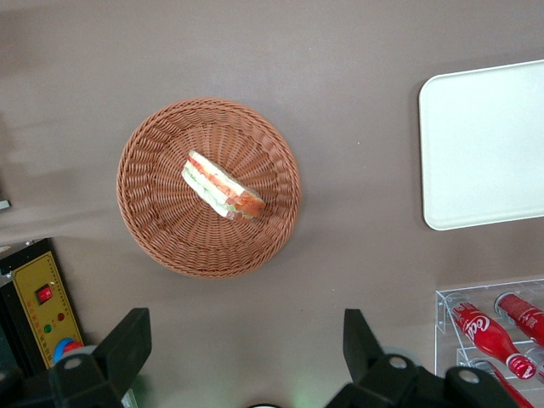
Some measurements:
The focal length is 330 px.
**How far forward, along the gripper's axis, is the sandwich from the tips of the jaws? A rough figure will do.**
33 cm

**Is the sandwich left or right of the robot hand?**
Left

